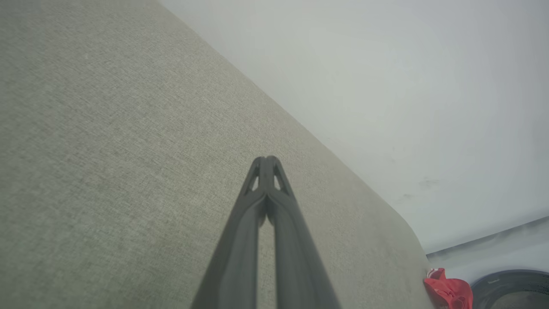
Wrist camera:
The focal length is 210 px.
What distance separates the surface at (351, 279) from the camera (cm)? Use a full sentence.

In camera coordinates, the surface at (351, 279) has a depth of 27.5 cm.

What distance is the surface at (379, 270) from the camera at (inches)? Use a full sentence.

Relative to the camera, the surface at (379, 270) sits at a depth of 13.1 in.

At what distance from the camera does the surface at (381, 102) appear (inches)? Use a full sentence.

Looking through the camera, the surface at (381, 102) is about 24.3 in away.

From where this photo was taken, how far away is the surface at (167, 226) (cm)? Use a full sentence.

In this image, the depth of the surface at (167, 226) is roughly 16.2 cm.

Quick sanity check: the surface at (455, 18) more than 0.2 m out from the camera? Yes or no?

Yes.

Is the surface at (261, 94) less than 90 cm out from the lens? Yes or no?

Yes.

